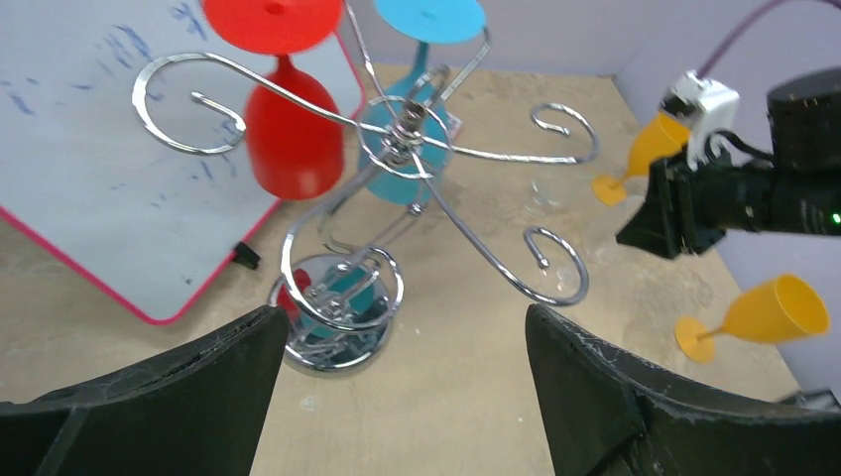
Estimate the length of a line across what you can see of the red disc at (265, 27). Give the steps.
Physical size ≈ 6.3 cm
Edge pixels: (212, 27), (336, 27)
Apparent size = 336 - 212 = 124 px
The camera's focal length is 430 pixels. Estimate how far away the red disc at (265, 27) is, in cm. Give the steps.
Distance from the camera = focal length × physical size / apparent size = 430 × 6.3 / 124 = 21.8 cm
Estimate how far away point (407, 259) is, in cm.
57.3
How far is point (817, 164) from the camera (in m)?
0.295
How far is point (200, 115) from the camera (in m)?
0.424
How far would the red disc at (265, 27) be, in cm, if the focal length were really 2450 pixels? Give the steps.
Distance from the camera = focal length × physical size / apparent size = 2450 × 6.3 / 124 = 124.5 cm
